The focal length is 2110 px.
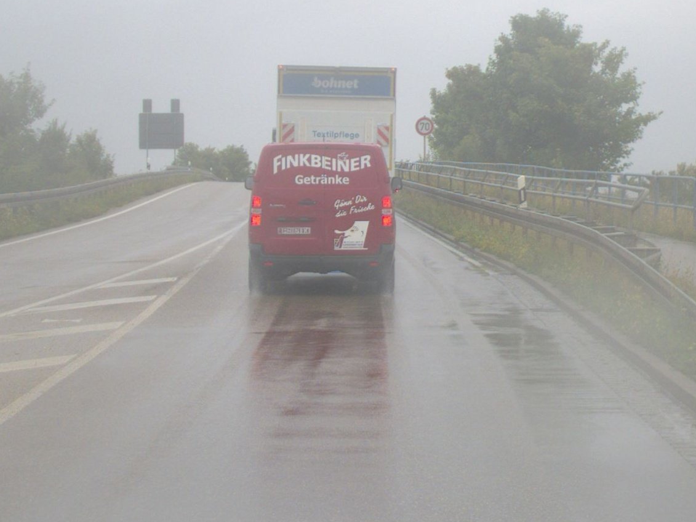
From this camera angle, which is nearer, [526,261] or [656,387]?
[656,387]

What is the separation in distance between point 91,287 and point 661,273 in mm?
8945

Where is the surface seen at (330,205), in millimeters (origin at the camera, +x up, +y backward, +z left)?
(660, -25545, 209)

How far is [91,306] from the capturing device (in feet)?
80.4

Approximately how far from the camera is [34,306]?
24584mm

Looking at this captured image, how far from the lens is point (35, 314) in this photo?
77.6 feet

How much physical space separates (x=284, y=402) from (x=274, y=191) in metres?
2.56

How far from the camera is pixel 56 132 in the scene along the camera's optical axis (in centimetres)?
7879

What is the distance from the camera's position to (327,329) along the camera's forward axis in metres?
25.6

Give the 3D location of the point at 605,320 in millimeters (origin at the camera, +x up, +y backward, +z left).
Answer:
(-617, -22018, -2690)

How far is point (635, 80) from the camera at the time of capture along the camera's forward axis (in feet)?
251

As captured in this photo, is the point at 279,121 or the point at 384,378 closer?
the point at 384,378

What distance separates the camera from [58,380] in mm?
16342

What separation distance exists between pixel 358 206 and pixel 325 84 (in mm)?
19189

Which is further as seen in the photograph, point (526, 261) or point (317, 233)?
point (526, 261)

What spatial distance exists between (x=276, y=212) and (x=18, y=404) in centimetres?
1107

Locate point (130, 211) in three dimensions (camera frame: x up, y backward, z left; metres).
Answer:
(1.38, -59.33, 6.12)

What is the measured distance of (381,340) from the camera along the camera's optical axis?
25602 mm

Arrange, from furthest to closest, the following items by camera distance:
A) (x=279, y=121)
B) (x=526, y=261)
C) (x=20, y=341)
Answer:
(x=279, y=121) > (x=526, y=261) > (x=20, y=341)

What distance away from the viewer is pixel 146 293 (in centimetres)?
2687

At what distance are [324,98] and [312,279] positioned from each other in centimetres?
1881

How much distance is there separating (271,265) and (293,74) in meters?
19.2

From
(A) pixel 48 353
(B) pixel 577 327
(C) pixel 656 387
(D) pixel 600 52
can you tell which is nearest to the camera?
(C) pixel 656 387
